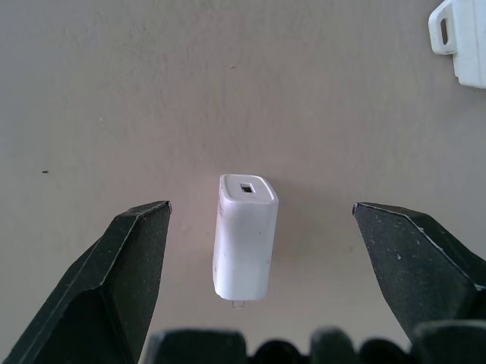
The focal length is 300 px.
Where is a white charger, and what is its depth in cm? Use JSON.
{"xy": [245, 236], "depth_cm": 12.3}
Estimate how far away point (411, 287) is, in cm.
7.4
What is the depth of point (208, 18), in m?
0.125
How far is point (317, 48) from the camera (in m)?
0.138
